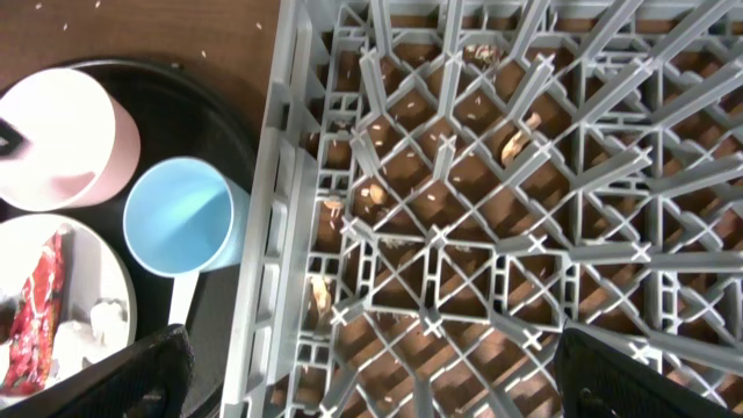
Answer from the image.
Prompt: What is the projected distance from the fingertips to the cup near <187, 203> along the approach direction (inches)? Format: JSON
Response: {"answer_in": 7.6}

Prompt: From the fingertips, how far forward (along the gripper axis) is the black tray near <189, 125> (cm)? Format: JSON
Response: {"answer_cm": 26.9}

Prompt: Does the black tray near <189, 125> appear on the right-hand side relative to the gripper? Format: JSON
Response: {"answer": false}

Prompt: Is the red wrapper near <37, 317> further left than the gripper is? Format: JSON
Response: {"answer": true}

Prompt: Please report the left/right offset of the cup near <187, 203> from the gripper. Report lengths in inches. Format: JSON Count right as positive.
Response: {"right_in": -5.6}

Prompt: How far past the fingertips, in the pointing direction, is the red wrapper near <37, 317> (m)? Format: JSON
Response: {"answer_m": 0.175}

